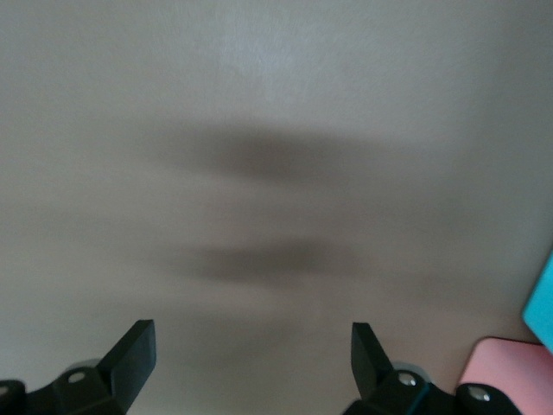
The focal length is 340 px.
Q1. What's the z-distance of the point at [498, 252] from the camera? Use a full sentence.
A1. The point at [498, 252] lies at roughly 0.268 m from the camera.

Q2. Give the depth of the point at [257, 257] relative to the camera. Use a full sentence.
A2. From the lens, the point at [257, 257] is about 0.270 m away.

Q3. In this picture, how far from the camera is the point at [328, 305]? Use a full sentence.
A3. The photo places the point at [328, 305] at a depth of 0.284 m.

